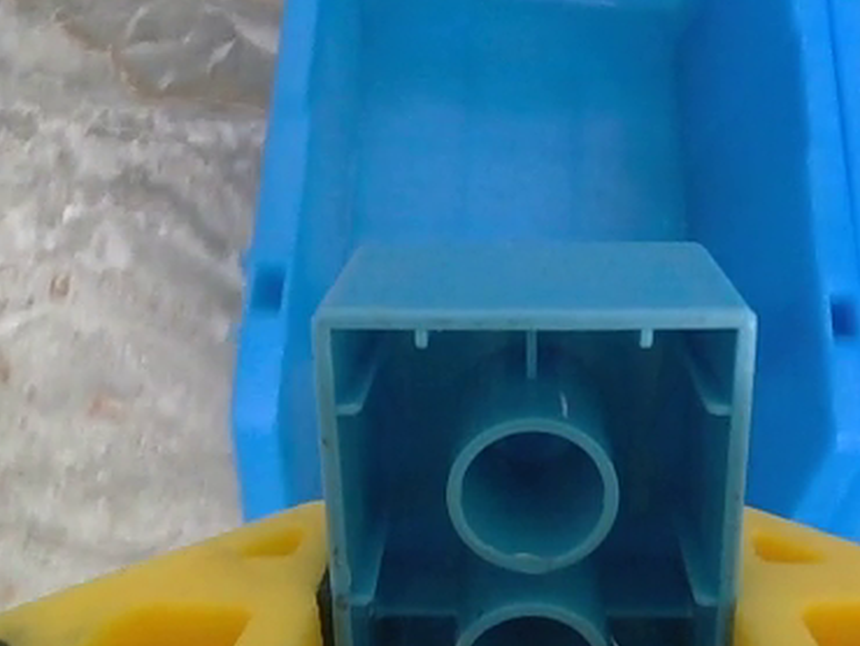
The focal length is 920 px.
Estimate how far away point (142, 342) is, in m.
0.316
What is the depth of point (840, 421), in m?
0.217
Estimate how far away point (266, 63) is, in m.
0.357
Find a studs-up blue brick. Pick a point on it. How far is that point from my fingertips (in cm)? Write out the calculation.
Where the fingertips would meet: at (526, 555), depth: about 9.3 cm
Studs-up blue brick: at (535, 403), depth: about 6.7 cm
Ahead = object depth - fingertip depth = 6.7 - 9.3 = -2.6 cm
Right of the fingertips: about 0.0 cm
Down from the fingertips: about -2.1 cm
Total distance = sqrt(ahead^2 + right^2 + down^2) = sqrt((-2.6)^2 + 0.0^2 + (-2.1)^2) = 3.3 cm
